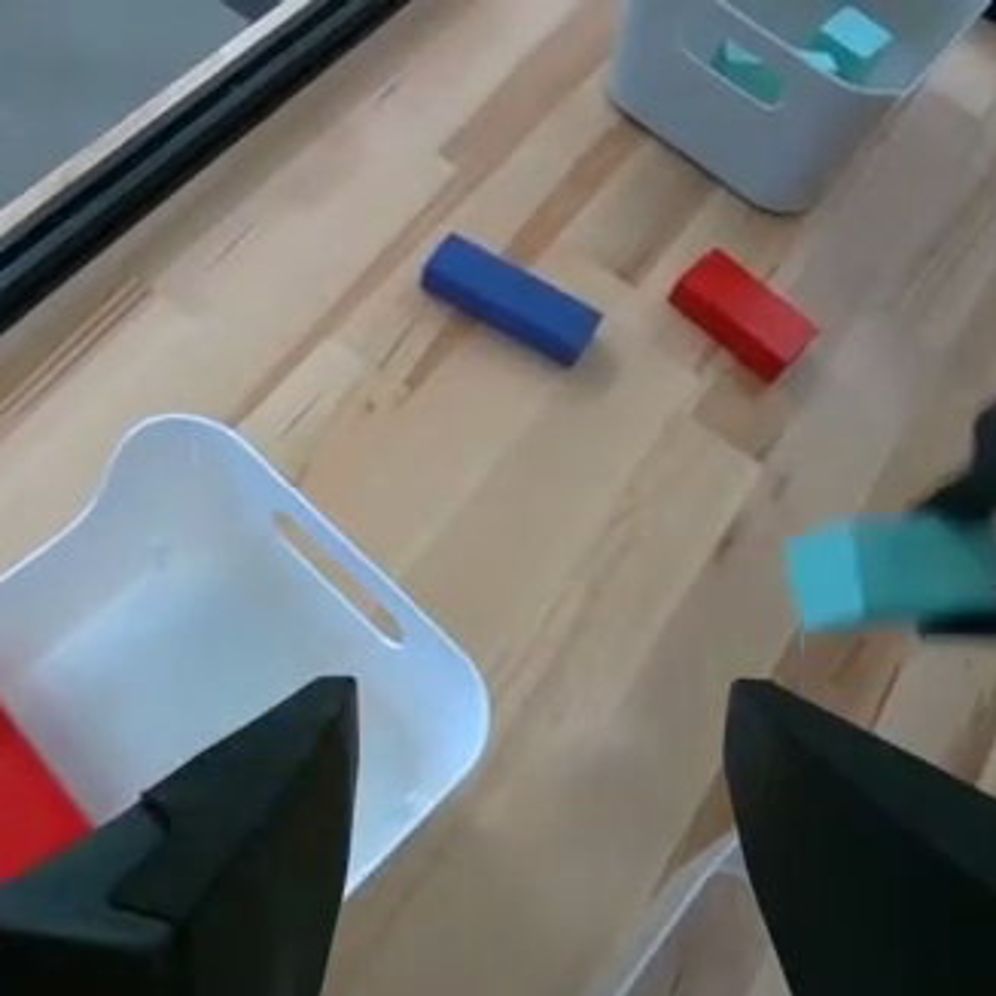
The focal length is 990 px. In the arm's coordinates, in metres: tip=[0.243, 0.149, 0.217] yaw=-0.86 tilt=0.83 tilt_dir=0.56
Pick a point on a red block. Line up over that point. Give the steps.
Red block: at (13, 817)
Where the gripper would land: (389, 943)
Offset right in the picture ≈ -0.114 m
Offset up in the picture ≈ 0.028 m
Picture right, in the arm's axes = (cos(yaw), sin(yaw)) = (cos(-0.86), sin(-0.86)) = (0.652, -0.758)
Picture up, in the arm's axes = (-sin(yaw), cos(yaw)) = (0.758, 0.652)
Move = offset right · picture right + offset up · picture up = -0.114 · (0.652, -0.758) + 0.028 · (0.758, 0.652) = (-0.053, 0.105) m
Goal = tip + move = (0.243, 0.149) + (-0.053, 0.105) = (0.190, 0.254) m
Length of the move = √((-0.053)² + 0.105²) = 0.118 m
Lined up already (within 0.02 m)? 0.118 ≥ 0.02, so no
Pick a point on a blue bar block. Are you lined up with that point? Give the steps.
Blue bar block: at (507, 300)
Where the gripper would land: (389, 943)
Offset right in the picture ≈ 0.038 m
Offset up in the picture ≈ 0.252 m
Picture right, in the arm's axes = (cos(yaw), sin(yaw)) = (cos(-0.86), sin(-0.86)) = (0.652, -0.758)
Picture up, in the arm's axes = (-sin(yaw), cos(yaw)) = (0.758, 0.652)
Move = offset right · picture right + offset up · picture up = 0.038 · (0.652, -0.758) + 0.252 · (0.758, 0.652) = (0.216, 0.136) m
Goal = tip + move = (0.243, 0.149) + (0.216, 0.136) = (0.459, 0.285) m
Length of the move = √(0.216² + 0.136²) = 0.255 m
Lined up (within 0.02 m)? 0.255 ≥ 0.02, so no
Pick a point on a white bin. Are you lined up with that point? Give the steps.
White bin: at (772, 147)
Where the gripper would land: (389, 943)
Offset right in the picture ≈ 0.161 m
Offset up in the picture ≈ 0.343 m
Picture right, in the arm's axes = (cos(yaw), sin(yaw)) = (cos(-0.86), sin(-0.86)) = (0.652, -0.758)
Picture up, in the arm's axes = (-sin(yaw), cos(yaw)) = (0.758, 0.652)
Move = offset right · picture right + offset up · picture up = 0.161 · (0.652, -0.758) + 0.343 · (0.758, 0.652) = (0.365, 0.102) m
Goal = tip + move = (0.243, 0.149) + (0.365, 0.102) = (0.608, 0.251) m
Length of the move = √(0.365² + 0.102²) = 0.379 m
Lined up (within 0.02 m)? 0.379 ≥ 0.02, so no
